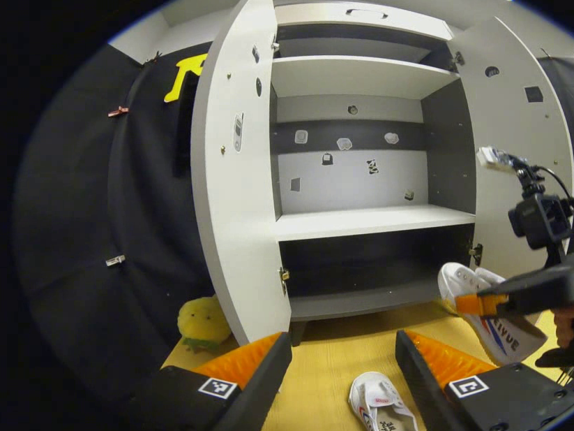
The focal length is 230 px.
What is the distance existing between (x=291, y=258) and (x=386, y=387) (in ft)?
1.60

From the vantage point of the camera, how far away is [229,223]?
0.22 meters

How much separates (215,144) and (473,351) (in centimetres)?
60.4

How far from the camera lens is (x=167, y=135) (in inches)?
30.06

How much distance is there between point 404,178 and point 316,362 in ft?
2.13

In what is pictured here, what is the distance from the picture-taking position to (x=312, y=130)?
646 millimetres

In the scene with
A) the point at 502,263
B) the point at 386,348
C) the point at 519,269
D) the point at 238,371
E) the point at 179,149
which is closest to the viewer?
the point at 238,371

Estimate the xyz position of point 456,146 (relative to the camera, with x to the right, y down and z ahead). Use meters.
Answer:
(0.422, -0.219, 0.430)

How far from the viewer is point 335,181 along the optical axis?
66.2 centimetres

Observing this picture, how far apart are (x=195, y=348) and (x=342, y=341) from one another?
39.0 centimetres

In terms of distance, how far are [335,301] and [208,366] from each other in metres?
0.41

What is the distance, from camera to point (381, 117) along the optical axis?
0.61m

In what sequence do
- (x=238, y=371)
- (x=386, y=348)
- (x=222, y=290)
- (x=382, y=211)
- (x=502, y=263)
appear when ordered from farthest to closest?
(x=382, y=211) → (x=386, y=348) → (x=502, y=263) → (x=222, y=290) → (x=238, y=371)

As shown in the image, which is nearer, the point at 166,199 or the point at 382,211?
the point at 382,211

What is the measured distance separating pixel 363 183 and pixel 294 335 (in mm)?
528

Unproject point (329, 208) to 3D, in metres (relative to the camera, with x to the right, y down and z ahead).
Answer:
(0.130, -0.025, 0.675)

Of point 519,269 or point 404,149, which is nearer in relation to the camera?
point 519,269

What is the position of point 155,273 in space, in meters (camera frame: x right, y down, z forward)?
(-0.586, 0.258, 0.813)

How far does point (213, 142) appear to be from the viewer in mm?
180

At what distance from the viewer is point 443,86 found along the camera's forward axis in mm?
426

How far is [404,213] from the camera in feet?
1.65

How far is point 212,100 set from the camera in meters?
0.17

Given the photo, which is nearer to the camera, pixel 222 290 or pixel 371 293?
pixel 222 290
